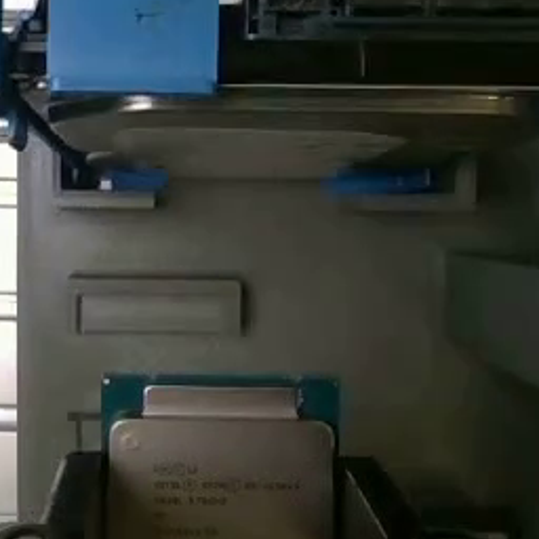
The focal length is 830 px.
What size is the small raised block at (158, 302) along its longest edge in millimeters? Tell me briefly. Best guess, 56 millimetres.
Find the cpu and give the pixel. (220, 516)
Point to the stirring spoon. I don't see the stirring spoon anywhere in the frame.
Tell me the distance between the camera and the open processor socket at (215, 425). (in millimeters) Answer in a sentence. No open processor socket in view, so I can't say.
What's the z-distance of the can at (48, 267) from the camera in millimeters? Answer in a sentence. The camera can't see the can from here.
